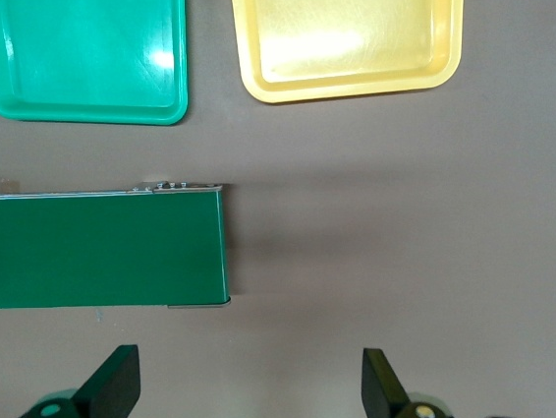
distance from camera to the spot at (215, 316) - 57.6 cm
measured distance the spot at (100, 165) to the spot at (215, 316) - 27.3 cm
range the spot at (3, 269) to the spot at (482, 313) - 67.6 cm
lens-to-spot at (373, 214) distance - 53.1 cm
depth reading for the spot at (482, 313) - 56.8 cm
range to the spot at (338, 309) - 56.9 cm
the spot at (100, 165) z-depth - 52.0 cm
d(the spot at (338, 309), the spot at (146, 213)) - 30.9 cm
